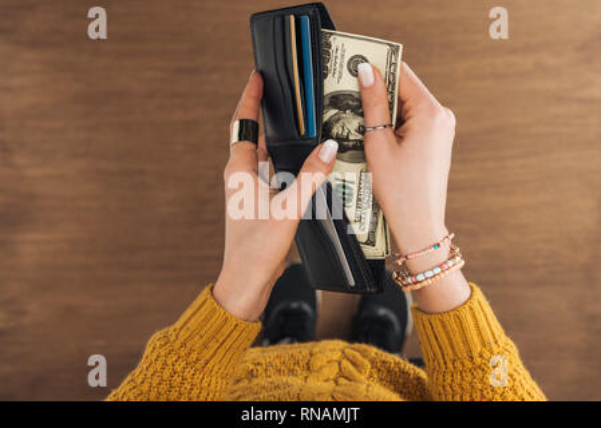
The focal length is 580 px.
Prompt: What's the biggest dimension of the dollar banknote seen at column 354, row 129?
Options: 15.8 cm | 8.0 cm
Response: 15.8 cm

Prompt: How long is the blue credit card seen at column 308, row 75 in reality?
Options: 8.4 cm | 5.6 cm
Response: 8.4 cm

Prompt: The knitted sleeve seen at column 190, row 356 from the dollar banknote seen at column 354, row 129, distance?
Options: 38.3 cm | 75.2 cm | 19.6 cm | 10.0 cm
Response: 19.6 cm

